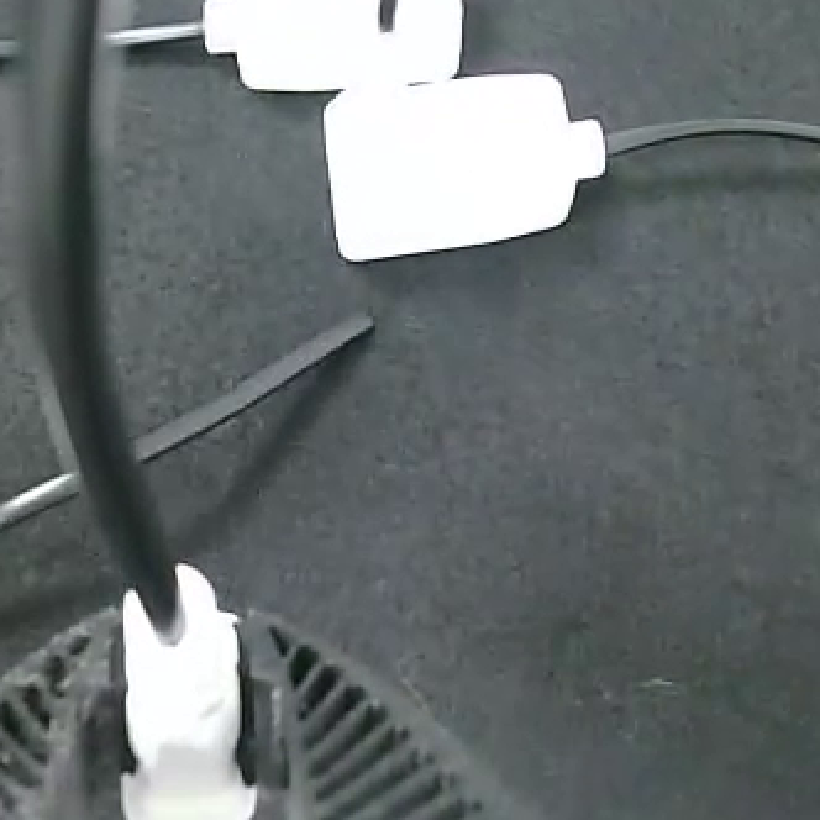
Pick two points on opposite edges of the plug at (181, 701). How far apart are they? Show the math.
Real size ≈ 1.2 cm
Edges: (126, 708), (237, 696)
Apparent size = √((237 - 126)² + (708 - 696)²) = 112 px
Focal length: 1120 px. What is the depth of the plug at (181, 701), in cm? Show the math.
Distance from the camera = focal length · real size / apparent size = 1120 · 1.2 / 112 = 12.0 cm
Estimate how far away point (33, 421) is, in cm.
23.4
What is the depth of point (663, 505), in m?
0.218
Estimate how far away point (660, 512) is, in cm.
21.7
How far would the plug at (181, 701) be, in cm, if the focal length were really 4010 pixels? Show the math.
Distance from the camera = focal length · real size / apparent size = 4010 · 1.2 / 112 = 43.0 cm
